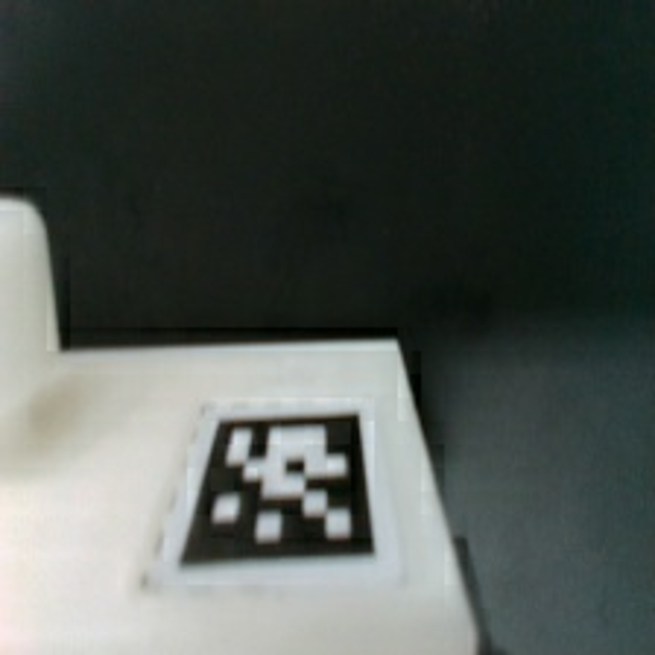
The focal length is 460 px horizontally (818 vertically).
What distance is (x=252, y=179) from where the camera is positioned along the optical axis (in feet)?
0.268

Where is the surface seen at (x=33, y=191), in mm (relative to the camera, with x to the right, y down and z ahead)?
(-53, -13, 82)

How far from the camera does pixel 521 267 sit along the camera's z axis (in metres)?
0.085

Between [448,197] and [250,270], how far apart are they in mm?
37

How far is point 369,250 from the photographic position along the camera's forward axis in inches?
3.30

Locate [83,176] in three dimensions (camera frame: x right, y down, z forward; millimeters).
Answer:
(-44, -14, 81)

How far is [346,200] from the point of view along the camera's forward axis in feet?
0.270

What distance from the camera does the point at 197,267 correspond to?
8.4 cm

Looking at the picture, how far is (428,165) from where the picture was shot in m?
0.081

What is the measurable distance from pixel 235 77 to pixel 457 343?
0.048 meters

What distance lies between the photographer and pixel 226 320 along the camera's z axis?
86mm

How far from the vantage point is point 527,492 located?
93mm

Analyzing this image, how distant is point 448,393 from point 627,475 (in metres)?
0.038

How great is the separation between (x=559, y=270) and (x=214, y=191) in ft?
0.207

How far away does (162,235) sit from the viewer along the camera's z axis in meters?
0.083

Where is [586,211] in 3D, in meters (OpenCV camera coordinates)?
(0.045, -0.011, 0.083)
